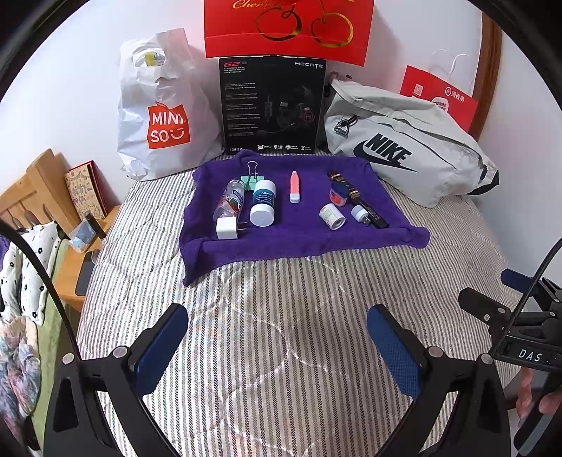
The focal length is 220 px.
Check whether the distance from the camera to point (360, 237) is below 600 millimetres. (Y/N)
Y.
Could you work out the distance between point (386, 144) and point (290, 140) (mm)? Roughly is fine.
214 millimetres.
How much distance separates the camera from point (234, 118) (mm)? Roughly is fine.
395 millimetres.
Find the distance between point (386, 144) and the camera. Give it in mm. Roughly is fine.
363 millimetres.
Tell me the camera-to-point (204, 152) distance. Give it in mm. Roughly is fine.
416 millimetres.
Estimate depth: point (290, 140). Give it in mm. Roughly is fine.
452 millimetres.
